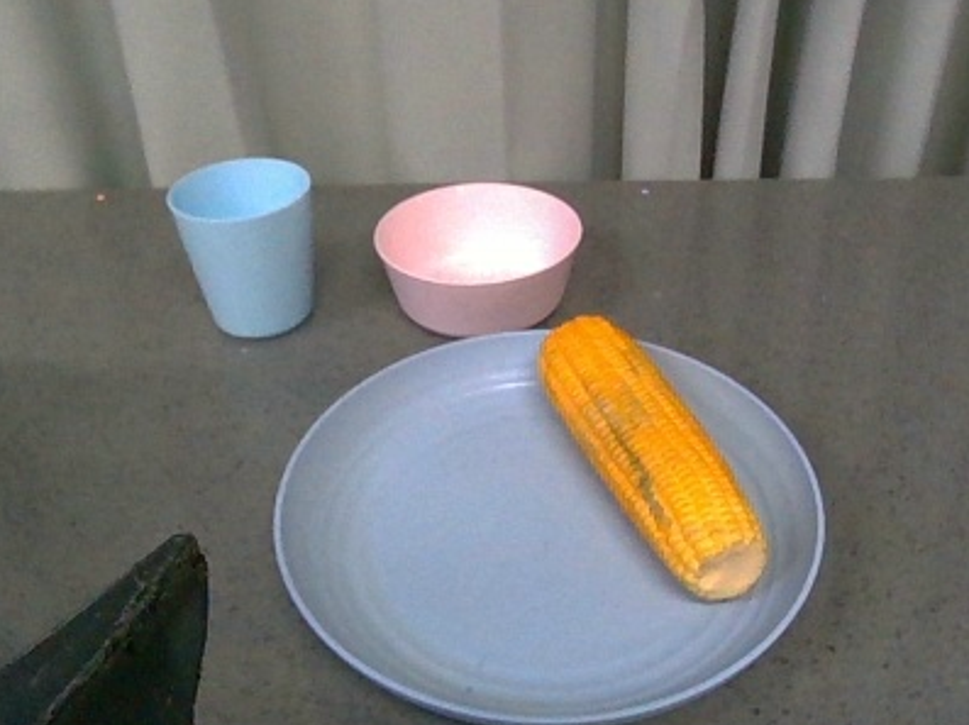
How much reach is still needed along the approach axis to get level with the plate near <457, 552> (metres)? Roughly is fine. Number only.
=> 0.23
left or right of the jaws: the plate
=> left
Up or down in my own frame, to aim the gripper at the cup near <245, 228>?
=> down
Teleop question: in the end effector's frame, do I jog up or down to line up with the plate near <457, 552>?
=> down
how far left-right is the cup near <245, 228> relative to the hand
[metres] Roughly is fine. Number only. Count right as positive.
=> -0.15
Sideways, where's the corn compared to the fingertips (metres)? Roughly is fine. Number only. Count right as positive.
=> 0.03
